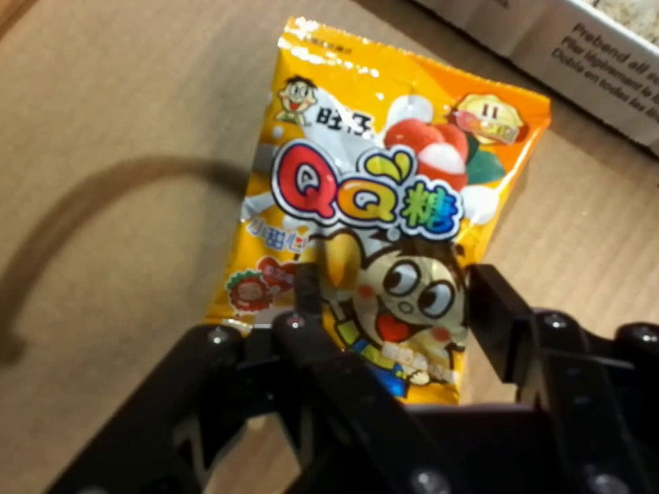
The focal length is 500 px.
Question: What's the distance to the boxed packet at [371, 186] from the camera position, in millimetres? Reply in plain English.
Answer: The boxed packet at [371, 186] lies at roughly 148 millimetres from the camera.

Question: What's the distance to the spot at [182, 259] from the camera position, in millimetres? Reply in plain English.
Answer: The spot at [182, 259] lies at roughly 172 millimetres from the camera.

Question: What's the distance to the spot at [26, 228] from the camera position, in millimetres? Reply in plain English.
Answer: The spot at [26, 228] lies at roughly 171 millimetres from the camera.

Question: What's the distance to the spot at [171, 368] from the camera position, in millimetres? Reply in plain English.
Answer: The spot at [171, 368] lies at roughly 105 millimetres from the camera.

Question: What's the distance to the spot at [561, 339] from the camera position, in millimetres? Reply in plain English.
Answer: The spot at [561, 339] lies at roughly 121 millimetres from the camera.

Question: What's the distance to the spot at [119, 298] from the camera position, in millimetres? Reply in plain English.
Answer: The spot at [119, 298] lies at roughly 169 millimetres from the camera.

